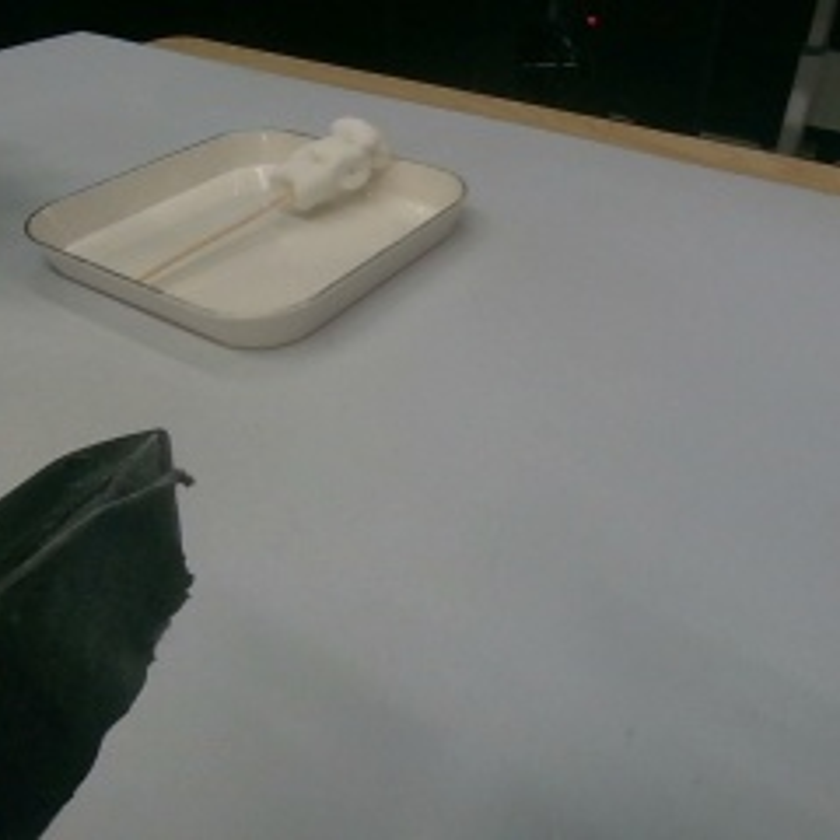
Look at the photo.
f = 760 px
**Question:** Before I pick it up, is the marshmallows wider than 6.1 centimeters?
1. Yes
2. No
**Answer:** 2

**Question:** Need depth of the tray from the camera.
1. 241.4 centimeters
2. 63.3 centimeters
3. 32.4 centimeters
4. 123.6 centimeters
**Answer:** 3

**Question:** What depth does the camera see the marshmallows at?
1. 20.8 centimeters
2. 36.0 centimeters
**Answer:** 2

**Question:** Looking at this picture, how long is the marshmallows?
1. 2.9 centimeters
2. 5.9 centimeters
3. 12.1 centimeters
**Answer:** 2

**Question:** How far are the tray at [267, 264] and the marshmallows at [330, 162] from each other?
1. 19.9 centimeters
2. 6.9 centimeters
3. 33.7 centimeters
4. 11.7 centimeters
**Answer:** 2

